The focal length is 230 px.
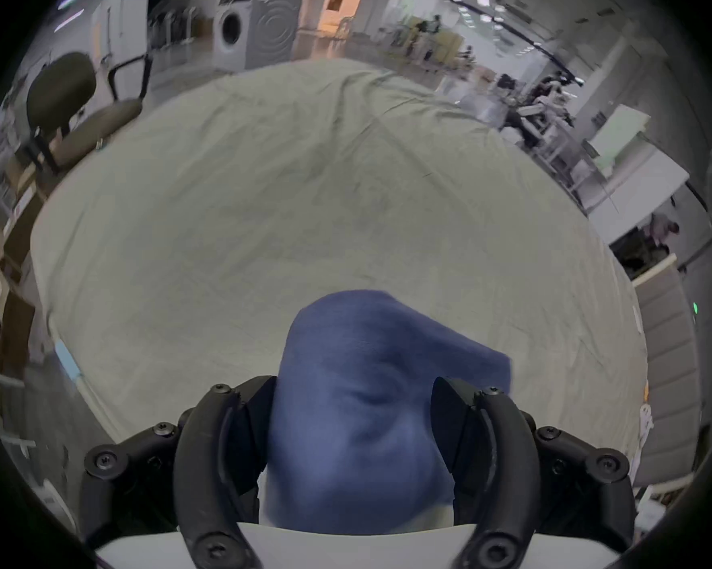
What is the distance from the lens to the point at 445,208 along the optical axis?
1.012 ft

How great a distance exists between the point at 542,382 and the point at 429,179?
355 millimetres

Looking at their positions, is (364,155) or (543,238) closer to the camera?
(364,155)

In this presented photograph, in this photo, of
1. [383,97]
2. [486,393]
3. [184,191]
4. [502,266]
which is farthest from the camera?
[383,97]

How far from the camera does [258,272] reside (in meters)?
0.214

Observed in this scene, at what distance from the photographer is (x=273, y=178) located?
0.259m

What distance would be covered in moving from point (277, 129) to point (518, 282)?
0.449 metres

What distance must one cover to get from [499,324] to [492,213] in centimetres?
20.7

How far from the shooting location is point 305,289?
215 millimetres

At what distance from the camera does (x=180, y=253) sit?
0.198 meters

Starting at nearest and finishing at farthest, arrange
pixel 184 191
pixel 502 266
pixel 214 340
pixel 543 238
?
pixel 214 340, pixel 184 191, pixel 502 266, pixel 543 238

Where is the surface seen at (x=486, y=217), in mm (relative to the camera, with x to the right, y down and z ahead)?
(218, -110, 331)

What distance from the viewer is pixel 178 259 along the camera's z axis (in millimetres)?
195

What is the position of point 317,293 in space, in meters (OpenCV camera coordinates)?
(-0.036, 0.008, 0.215)

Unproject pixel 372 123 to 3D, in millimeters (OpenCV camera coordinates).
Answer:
(31, -307, 366)

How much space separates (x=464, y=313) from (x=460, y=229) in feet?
0.418

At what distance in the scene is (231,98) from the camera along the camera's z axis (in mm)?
324

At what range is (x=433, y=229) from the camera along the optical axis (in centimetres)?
28.3

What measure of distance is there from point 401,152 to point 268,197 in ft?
0.779

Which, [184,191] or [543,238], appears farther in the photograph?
[543,238]

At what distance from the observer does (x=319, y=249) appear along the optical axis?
23.3 cm

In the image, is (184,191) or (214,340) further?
(184,191)

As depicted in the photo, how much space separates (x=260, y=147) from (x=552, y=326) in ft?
1.754
